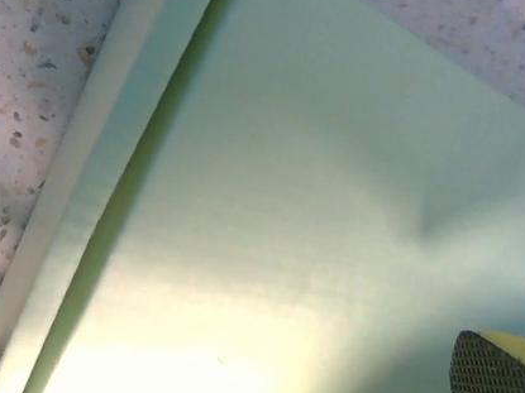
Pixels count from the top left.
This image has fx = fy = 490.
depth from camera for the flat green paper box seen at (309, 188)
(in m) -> approximately 0.096 meters
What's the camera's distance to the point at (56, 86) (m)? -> approximately 0.102 meters
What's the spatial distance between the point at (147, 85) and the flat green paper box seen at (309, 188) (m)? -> approximately 0.038 meters
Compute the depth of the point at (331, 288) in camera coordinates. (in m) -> approximately 0.111 meters
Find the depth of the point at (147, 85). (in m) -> approximately 0.074 meters
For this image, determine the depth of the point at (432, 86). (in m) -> approximately 0.100 meters
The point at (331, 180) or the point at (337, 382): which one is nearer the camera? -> the point at (331, 180)
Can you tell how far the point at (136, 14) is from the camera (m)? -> approximately 0.083 meters
